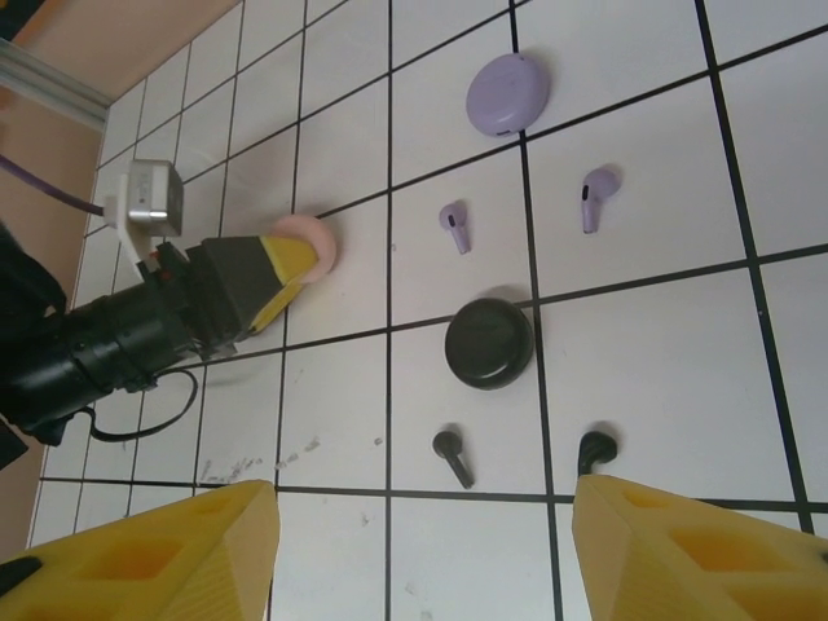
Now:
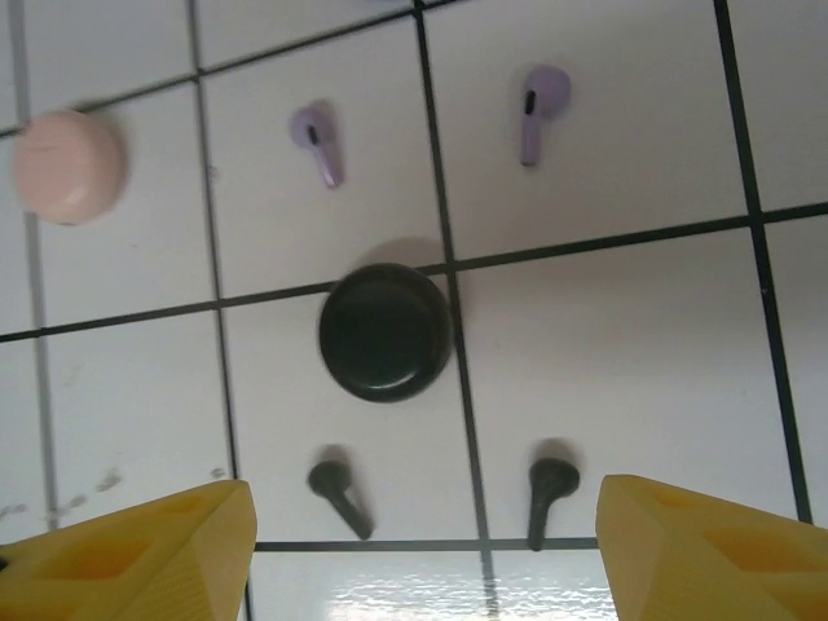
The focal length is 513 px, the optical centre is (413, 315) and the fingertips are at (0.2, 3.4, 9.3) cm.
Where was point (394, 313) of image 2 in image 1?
[492, 328]
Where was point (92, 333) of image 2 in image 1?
[313, 349]
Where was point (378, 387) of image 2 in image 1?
[480, 377]
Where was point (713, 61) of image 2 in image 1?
[718, 155]
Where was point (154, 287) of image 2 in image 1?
[351, 320]
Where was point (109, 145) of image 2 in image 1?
[333, 235]
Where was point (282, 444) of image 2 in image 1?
[420, 421]
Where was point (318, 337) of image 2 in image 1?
[445, 346]
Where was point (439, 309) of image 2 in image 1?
[522, 326]
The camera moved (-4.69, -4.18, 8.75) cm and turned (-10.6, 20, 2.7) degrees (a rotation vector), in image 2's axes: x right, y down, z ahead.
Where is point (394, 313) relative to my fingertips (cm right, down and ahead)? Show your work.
Match in image 1: (492, 328)
Lens distortion: small
Corrected for the turn = (492, 328) rotated by (10.6, -20, -2.7) degrees = (309, 232)
Shift in x = 309 - 394 = -85 px
Pixels from centre = 309 - 413 = -104 px
Depth = (focal length * move right - pixels from centre * move ahead) / shift = (513 * (-4.69) - (-104) * 8.75) / (-85) = (-2405.97 - (-910)) / (-85) = -1495.97 / (-85) = 17.6 cm
Right of the camera = (x - centre x) * depth / focal length = (394 - 413) * 17.6 / 513 = -0.7 cm
Down from the camera = (y - centre y) * depth / focal length = (313 - 315) * 17.6 / 513 = -0.1 cm
From the fingertips = (right, down, depth) - fingertips = (-0.7, -0.1, 17.6) - (0.2, 3.4, 9.3) = (-0.9, -3.5, 8.3) cm
Would closing now pinch that exact spot? no
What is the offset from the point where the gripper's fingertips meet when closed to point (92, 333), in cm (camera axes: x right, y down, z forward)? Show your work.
Match in image 1: (313, 349)
Lens distortion: small
Corrected for the turn = (313, 349) rotated by (10.6, -20, -2.7) degrees = (103, 261)
Shift in y = 261 - 333 = -72 px
Pixels from centre = 261 - 315 = -54 px
Depth = (focal length * move down - pixels from centre * move ahead) / shift = (513 * (-4.18) - (-54) * 8.75) / (-72) = (-2144.34 - (-472.5)) / (-72) = -1671.84 / (-72) = 23.2 cm
Right of the camera ~ -14.7 cm
Down from the camera ~ 0.8 cm
From the fingertips = (right, down, depth) - fingertips = (-14.7, 0.8, 23.2) - (0.2, 3.4, 9.3) = (-14.9, -2.6, 13.9) cm
Would closing now pinch that exact spot? no
